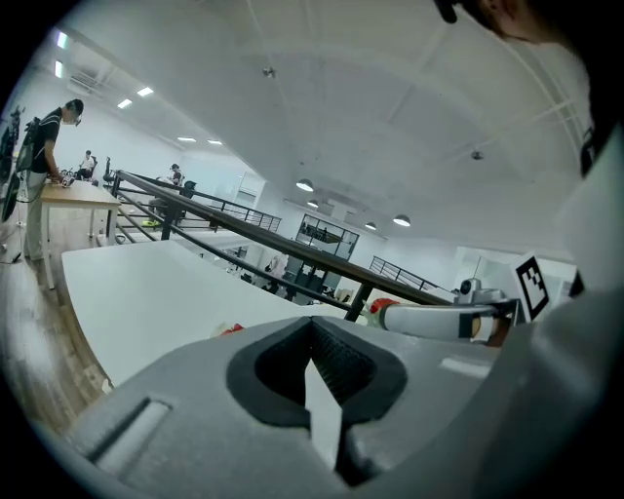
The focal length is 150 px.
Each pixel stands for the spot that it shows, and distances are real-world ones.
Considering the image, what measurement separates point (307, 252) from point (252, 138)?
13.433 ft

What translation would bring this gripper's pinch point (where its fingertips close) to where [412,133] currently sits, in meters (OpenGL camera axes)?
(2.091, 2.450, -2.140)

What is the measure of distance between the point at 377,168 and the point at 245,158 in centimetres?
392.6

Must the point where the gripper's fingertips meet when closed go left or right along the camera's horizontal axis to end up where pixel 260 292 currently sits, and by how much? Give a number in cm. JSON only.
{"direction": "left", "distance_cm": 25.0}

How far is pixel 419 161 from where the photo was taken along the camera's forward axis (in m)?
2.892

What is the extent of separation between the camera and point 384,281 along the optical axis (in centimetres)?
74.2

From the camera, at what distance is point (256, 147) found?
142.56 inches

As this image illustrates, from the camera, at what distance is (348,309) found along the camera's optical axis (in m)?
0.796

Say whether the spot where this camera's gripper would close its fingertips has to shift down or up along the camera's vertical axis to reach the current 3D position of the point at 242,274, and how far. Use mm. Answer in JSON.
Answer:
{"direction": "down", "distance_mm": 1130}

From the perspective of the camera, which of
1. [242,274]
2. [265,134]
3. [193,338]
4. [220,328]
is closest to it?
[193,338]

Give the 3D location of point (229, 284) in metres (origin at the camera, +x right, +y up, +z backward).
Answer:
(-0.379, -0.168, -0.617)

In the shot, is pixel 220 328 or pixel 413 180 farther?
pixel 413 180

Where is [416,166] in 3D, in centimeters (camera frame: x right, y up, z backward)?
(275.4, 215.3, -311.2)

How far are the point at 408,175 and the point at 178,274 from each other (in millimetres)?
5143

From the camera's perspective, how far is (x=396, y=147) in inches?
113.86

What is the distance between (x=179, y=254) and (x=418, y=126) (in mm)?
3943

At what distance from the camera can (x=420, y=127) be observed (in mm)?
2004

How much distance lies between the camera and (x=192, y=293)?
0.441 m

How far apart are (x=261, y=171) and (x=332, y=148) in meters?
2.573

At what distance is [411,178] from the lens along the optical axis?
12.033ft

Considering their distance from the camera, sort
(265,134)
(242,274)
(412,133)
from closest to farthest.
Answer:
(412,133) → (265,134) → (242,274)

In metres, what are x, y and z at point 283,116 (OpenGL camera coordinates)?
(-0.771, 3.522, -3.138)

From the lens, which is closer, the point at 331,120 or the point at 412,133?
the point at 412,133

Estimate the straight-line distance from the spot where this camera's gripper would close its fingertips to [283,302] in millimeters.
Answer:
608

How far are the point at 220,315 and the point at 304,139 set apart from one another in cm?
501.8

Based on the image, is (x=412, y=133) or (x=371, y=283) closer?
(x=371, y=283)

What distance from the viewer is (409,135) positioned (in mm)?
2379
